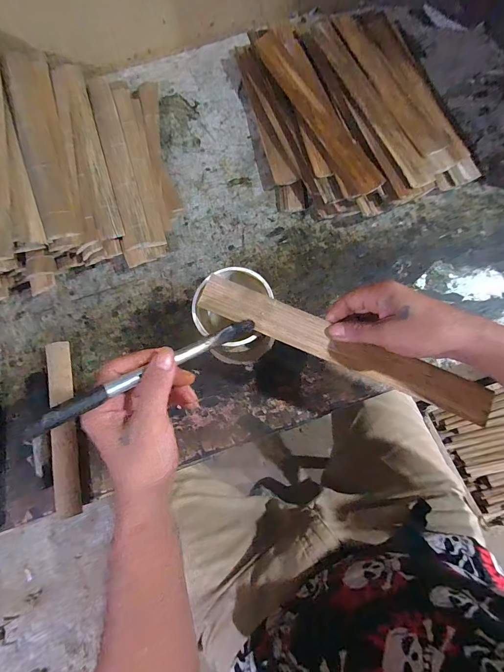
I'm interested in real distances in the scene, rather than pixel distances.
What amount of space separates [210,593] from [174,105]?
799 millimetres

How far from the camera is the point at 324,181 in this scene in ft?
1.65

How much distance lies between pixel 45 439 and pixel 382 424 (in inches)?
20.07

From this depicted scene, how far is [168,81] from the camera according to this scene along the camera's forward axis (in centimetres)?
61.5

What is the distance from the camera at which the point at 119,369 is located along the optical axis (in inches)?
10.66

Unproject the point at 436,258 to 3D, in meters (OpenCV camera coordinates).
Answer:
(0.290, -0.121, 0.506)

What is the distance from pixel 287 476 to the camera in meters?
0.92

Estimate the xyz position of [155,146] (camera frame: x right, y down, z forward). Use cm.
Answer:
(-16.9, -33.1, 56.3)

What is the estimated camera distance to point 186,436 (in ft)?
1.44

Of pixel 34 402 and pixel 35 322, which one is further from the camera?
pixel 35 322

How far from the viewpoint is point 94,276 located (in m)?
0.52

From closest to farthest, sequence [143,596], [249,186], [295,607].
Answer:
[143,596] → [295,607] → [249,186]

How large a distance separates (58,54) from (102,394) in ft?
2.25

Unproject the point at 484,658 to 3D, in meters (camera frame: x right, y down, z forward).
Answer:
(0.149, 0.206, 0.206)

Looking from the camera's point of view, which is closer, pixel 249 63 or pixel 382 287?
pixel 382 287

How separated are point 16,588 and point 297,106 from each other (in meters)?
1.29

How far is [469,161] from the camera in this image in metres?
0.51

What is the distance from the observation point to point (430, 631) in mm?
244

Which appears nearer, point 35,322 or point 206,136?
point 35,322

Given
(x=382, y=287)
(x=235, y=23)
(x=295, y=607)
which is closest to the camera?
(x=382, y=287)

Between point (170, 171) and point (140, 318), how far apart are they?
0.898 ft

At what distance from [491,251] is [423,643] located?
513 millimetres

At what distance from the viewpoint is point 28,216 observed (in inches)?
17.58
